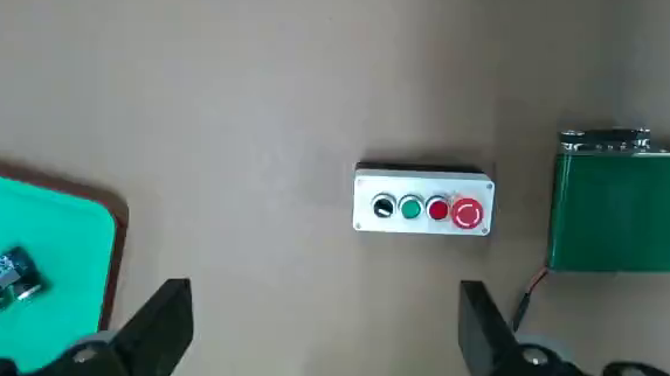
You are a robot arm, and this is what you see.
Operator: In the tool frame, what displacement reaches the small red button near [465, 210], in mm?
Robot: Right 136mm / down 81mm / forward 379mm
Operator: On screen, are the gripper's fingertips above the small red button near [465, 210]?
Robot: No
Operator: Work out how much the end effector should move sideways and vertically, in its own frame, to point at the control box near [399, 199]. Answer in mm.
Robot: Right 58mm / down 70mm
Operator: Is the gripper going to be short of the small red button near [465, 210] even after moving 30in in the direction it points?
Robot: No
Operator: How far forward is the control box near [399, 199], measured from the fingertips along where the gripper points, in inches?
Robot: 15.4in
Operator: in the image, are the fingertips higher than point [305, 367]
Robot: Yes
